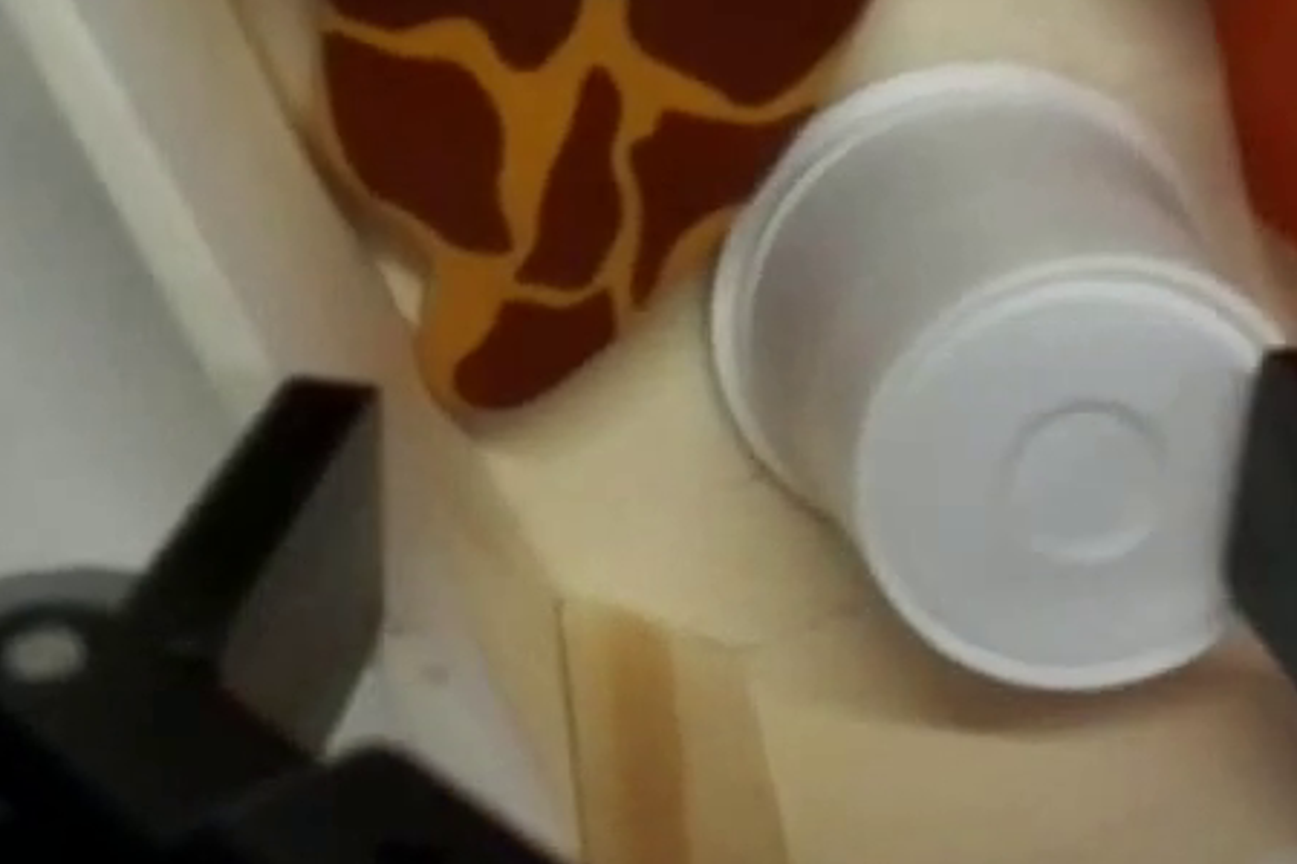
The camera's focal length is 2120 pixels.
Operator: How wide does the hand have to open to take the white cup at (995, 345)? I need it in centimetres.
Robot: About 3.8 centimetres.
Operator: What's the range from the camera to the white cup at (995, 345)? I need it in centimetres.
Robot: That's 16.3 centimetres.
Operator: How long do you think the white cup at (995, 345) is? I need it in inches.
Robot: Looks like 2.1 inches.
